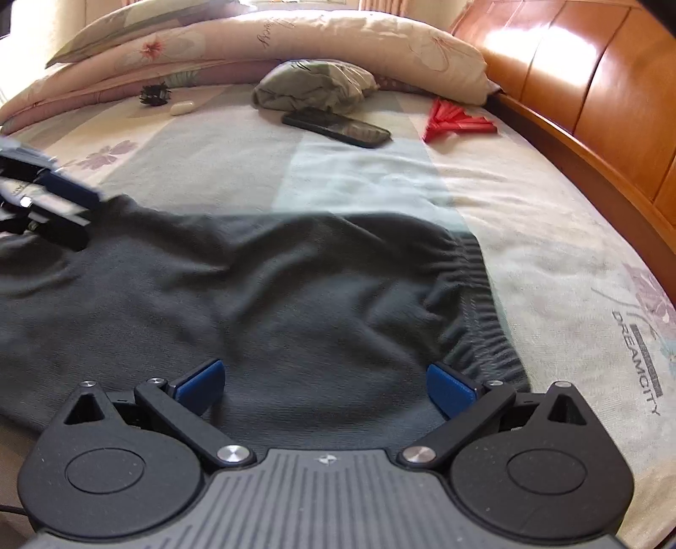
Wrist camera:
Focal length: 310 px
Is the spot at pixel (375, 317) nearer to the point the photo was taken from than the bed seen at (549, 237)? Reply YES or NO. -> YES.
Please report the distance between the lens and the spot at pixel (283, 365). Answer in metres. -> 0.155 metres.
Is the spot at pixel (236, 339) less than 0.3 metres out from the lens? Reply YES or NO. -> YES.
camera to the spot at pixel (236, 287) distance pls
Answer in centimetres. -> 18.7 centimetres.
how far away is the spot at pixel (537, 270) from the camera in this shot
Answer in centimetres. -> 22.2 centimetres.
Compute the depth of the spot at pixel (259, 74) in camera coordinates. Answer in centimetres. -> 65.7 centimetres.
